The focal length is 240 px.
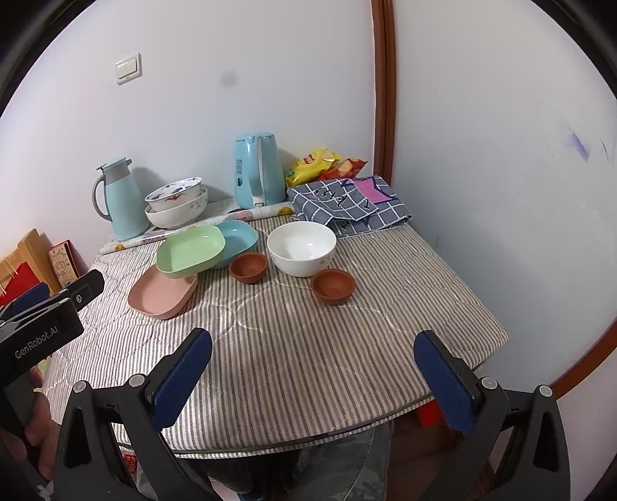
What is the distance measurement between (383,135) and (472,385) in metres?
0.827

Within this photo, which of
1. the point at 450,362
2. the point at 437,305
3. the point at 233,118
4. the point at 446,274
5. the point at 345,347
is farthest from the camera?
the point at 233,118

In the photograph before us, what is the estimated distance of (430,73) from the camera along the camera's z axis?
1.407 ft

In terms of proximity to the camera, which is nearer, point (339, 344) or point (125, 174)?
point (339, 344)

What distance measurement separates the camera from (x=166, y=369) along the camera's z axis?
7.1 centimetres

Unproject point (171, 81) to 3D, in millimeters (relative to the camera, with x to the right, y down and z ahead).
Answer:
(-420, -539, 453)

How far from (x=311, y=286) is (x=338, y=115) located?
0.607 metres

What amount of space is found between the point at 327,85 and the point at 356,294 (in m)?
0.650

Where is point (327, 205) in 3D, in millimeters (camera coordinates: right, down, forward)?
(35, -136, 551)

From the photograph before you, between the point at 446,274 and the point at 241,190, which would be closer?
the point at 446,274

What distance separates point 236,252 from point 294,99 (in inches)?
19.95

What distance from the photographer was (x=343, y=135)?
0.716 m

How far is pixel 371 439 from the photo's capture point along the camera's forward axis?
29.7 cm

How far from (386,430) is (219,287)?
39.3cm

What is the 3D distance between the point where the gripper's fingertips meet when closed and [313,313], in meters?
0.237

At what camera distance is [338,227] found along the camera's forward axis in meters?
0.530

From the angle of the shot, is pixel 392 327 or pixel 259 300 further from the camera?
pixel 259 300

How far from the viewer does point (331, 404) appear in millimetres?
252

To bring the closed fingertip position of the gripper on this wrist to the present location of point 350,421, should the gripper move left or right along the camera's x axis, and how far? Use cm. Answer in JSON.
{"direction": "right", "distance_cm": 4.3}

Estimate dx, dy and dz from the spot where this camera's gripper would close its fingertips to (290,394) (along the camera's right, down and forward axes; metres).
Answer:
(-0.029, 0.128, 0.134)

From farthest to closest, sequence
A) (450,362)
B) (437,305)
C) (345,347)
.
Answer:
1. (437,305)
2. (345,347)
3. (450,362)

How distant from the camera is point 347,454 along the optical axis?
0.918 feet

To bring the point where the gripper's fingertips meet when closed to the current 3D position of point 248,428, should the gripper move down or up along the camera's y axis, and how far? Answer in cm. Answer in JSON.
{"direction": "down", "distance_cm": 16.1}

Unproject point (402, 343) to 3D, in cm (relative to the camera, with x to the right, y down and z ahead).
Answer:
(12.9, 11.8, 31.5)

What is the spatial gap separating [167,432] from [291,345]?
0.725 feet

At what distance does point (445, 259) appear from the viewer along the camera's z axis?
1.982 feet

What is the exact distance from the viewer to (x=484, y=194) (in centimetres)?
41.9
